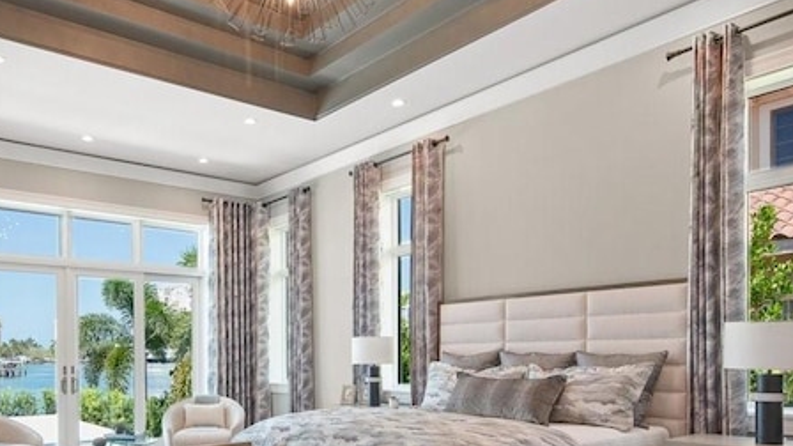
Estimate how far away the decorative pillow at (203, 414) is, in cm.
669.1
